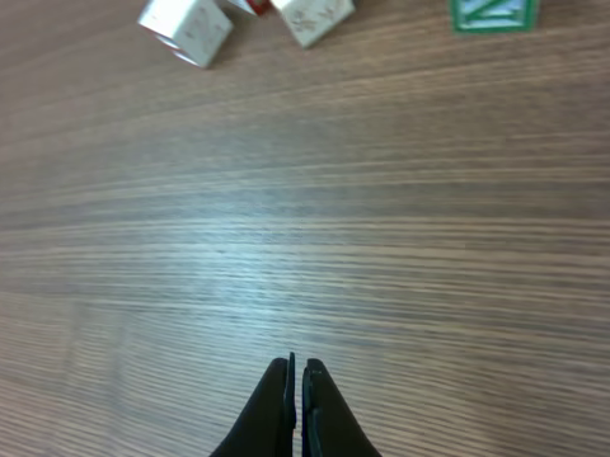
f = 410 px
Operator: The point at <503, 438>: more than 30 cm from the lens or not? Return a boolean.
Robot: False
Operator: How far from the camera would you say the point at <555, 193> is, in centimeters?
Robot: 14.9 cm
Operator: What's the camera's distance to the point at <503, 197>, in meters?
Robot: 0.155 m
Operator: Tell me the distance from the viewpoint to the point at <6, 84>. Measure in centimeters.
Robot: 32.4 cm
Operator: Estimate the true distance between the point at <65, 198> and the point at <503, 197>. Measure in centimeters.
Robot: 25.0 cm
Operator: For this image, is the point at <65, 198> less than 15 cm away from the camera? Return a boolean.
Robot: False
